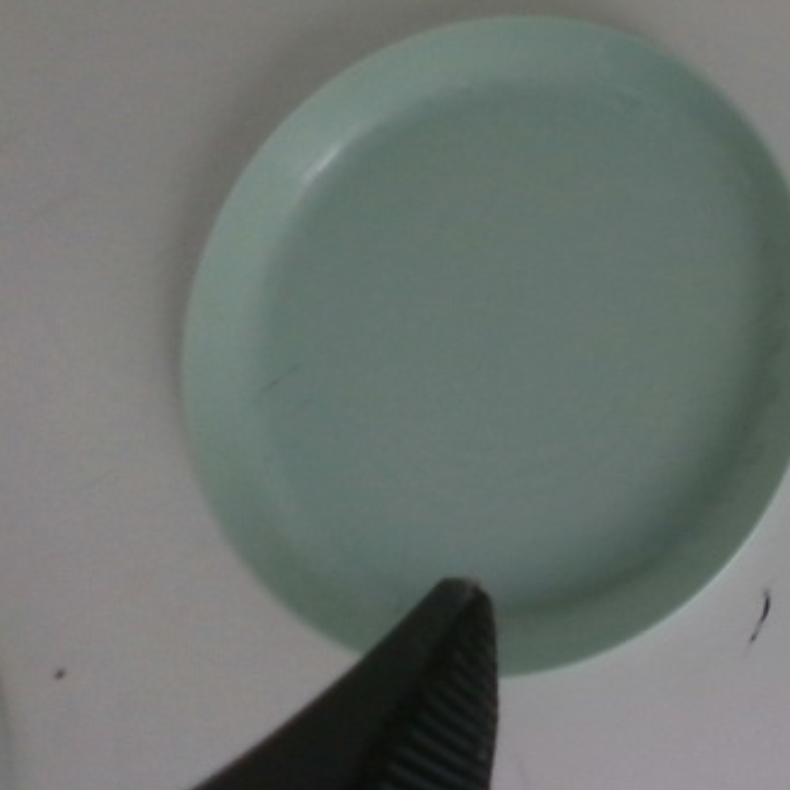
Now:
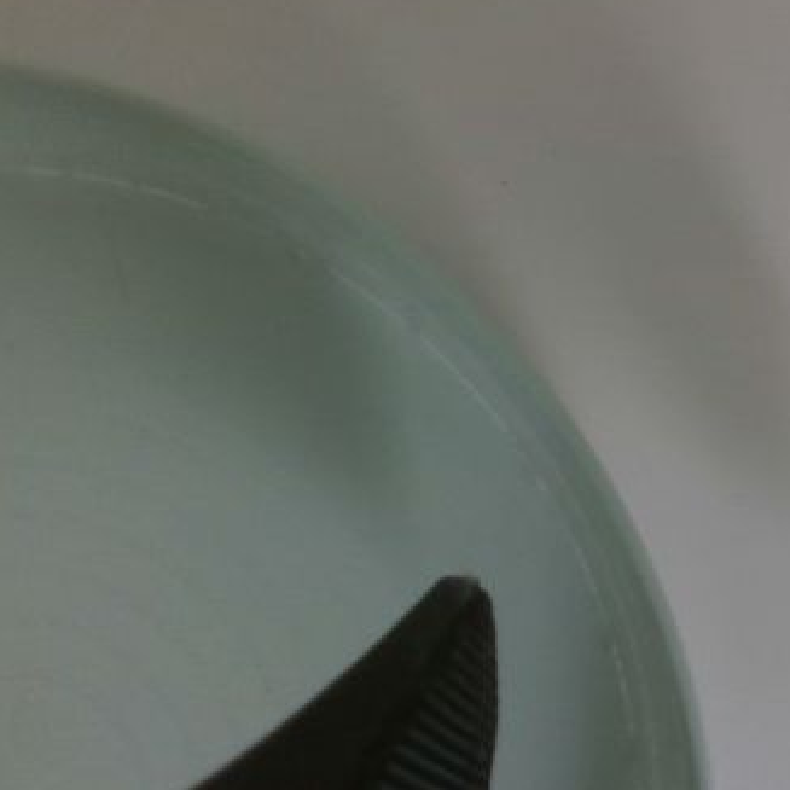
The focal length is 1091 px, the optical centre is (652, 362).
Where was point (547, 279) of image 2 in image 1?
[757, 104]
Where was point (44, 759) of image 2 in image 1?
[533, 344]
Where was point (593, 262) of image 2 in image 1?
[777, 95]
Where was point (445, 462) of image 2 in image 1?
[716, 187]
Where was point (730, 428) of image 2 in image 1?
out of view
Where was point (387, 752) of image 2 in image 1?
on the gripper
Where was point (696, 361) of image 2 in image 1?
out of view
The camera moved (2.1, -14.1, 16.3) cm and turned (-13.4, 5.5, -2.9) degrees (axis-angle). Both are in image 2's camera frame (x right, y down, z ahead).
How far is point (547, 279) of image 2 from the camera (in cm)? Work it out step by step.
In image 1: (757, 104)
Lens distortion: small
Without the rotation = (757, 104) rotated by (13.4, -5.5, 2.9) degrees = (677, -181)
Parallax in y = -181 - 279 = -460 px
Pixels from centre = -181 - 362 = -543 px
Depth = (focal length * move down - pixels from centre * move ahead) / parallax = (1091 * (-14.1) - (-543) * 16.3) / (-460) = (-15383.1 - (-8850.9)) / (-460) = -6532.2 / (-460) = 14.2 cm
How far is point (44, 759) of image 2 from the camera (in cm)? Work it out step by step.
In image 1: (533, 344)
Lens distortion: small
Without the rotation = (533, 344) rotated by (13.4, -5.5, 2.9) degrees = (427, 71)
Parallax in y = 71 - 759 = -688 px
Pixels from centre = 71 - 362 = -291 px
Depth = (focal length * move down - pixels from centre * move ahead) / parallax = (1091 * (-14.1) - (-291) * 16.3) / (-688) = (-15383.1 - (-4743.3)) / (-688) = -10639.8 / (-688) = 15.5 cm
